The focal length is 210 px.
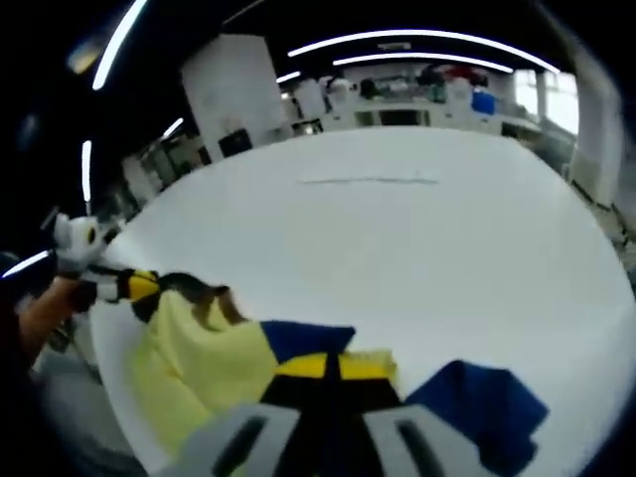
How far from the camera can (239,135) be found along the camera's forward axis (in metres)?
2.100

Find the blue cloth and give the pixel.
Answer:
(477, 407)

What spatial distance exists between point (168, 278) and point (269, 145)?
1.023 metres

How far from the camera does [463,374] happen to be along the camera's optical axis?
0.111 meters

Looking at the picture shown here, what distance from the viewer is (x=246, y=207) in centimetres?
42.4

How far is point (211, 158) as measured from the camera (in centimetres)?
250.9

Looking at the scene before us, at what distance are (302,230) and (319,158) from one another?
35.9cm

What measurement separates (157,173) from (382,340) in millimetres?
5990

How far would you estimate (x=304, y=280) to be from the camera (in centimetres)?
22.9

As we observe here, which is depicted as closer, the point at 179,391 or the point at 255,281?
the point at 179,391

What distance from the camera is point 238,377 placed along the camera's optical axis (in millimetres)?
126

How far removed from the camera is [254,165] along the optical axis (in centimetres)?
71.5

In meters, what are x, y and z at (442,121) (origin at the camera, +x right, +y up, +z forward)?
(1.163, 1.357, 1.529)

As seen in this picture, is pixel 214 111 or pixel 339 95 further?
pixel 214 111

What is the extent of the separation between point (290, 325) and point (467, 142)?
2.416 ft

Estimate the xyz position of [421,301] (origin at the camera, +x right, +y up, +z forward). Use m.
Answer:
(0.088, -0.041, 0.175)

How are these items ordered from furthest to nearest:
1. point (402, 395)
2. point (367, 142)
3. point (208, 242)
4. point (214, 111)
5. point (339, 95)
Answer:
point (214, 111) > point (339, 95) > point (367, 142) > point (208, 242) > point (402, 395)

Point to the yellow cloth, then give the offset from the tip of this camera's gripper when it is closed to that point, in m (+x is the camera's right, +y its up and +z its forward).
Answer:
(199, 358), offset (-0.123, -0.034, 0.016)

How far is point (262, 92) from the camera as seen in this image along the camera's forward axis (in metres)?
2.205
